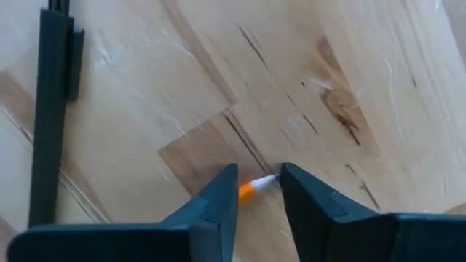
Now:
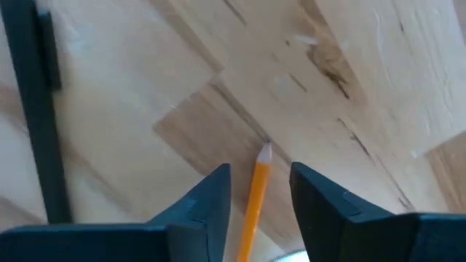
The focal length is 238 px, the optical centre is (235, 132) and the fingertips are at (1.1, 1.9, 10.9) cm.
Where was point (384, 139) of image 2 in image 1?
[395, 192]
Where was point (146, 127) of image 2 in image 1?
[150, 152]
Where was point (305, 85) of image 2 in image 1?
[316, 126]
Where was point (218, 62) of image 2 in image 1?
[233, 96]
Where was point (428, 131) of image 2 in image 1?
[442, 190]
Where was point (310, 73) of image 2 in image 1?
[322, 115]
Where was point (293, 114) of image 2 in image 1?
[301, 156]
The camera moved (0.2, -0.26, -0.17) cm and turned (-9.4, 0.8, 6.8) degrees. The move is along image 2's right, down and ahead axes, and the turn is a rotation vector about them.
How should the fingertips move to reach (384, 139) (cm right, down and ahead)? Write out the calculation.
Same point in image 1: (395, 192)
Lens distortion: small
Without the rotation = (395, 192) rotated by (9.4, -0.8, -6.8) degrees = (391, 133)
Parallax in x = 391 − 384 = 7 px, too small to triangulate
Estimated depth ≈ 11.9 cm
Right of the camera ≈ 7.6 cm
Down from the camera ≈ 0.4 cm
Offset = (right, down, depth) − fingertips = (7.6, 0.4, 11.9) − (1.1, 1.9, 10.9) = (6.5, -1.5, 1.0) cm
Is that point where the fingertips would close? no
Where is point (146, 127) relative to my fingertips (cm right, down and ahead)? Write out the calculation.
Same point in image 1: (150, 152)
Lens distortion: small
Without the rotation = (150, 152) rotated by (9.4, -0.8, -6.8) degrees = (147, 123)
Parallax in y = 123 − 127 = -4 px, too small to triangulate
Estimated depth ≈ 10.8 cm
Right of the camera = (x − centre x) × depth ÷ focal length = (146 − 235) × 10.8 ÷ 238 = -4.0 cm
Down from the camera = (y − centre y) × depth ÷ focal length = (127 − 132) × 10.8 ÷ 238 = -0.2 cm
Offset = (right, down, depth) − fingertips = (-4.0, -0.2, 10.8) − (1.1, 1.9, 10.9) = (-5.1, -2.1, -0.1) cm
Is that point where the fingertips would close? no
